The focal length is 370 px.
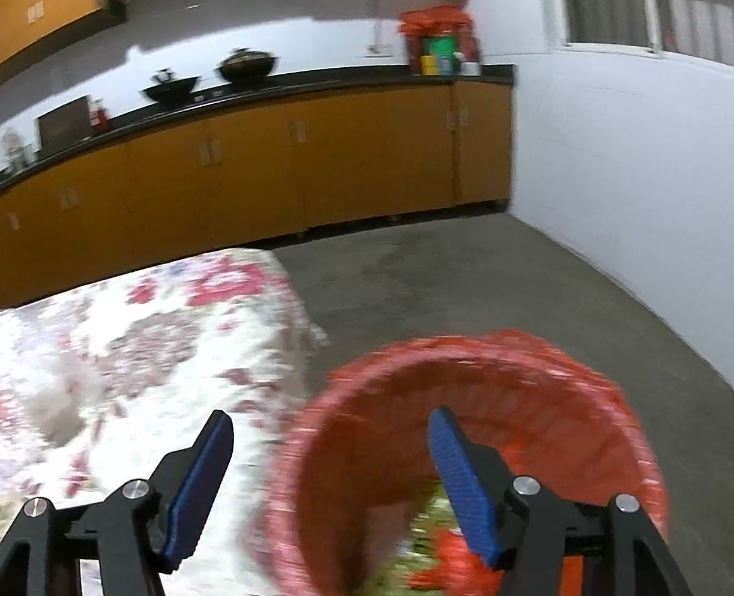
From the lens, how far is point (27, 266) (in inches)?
53.83

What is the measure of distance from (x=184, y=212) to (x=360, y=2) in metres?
1.633

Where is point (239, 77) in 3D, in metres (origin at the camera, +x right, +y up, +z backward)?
(-0.596, 1.097, -1.510)

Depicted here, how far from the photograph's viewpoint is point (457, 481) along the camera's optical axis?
8.7cm

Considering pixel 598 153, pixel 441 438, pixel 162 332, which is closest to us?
pixel 441 438

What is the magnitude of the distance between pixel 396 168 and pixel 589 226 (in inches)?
38.15

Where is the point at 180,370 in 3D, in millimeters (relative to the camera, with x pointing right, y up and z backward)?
(-176, -68, -315)

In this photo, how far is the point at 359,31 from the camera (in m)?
1.810

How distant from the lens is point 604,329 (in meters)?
1.113

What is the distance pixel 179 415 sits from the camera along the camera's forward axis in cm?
26.7

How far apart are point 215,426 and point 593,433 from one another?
0.980 ft

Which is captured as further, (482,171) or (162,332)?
(482,171)

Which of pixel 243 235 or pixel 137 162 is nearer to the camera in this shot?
pixel 137 162

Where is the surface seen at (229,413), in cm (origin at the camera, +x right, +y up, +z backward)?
(-10.7, -9.0, -26.7)

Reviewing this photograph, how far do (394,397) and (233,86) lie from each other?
1859 mm

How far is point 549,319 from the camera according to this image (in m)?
1.191

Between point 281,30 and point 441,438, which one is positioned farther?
point 281,30

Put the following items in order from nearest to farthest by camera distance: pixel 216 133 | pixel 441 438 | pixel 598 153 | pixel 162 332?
1. pixel 441 438
2. pixel 162 332
3. pixel 598 153
4. pixel 216 133

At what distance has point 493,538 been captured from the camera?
0.202 ft

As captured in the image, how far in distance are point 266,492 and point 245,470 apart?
0.023 m

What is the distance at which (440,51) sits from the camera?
1.772 metres

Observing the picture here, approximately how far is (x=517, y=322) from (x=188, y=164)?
1508mm

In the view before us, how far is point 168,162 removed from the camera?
1.427m
